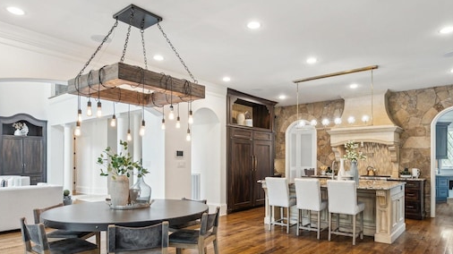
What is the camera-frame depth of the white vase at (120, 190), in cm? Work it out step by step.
Edges: (119, 175), (119, 205)
Physical span across the line of sight ~ 32.7 cm
Span in pixels = 205 - 175 = 30 px
Focal length ~ 310 px
Distance from the camera = focal length * physical span / span in pixels = 310 * 32.7 / 30 = 337.9 cm
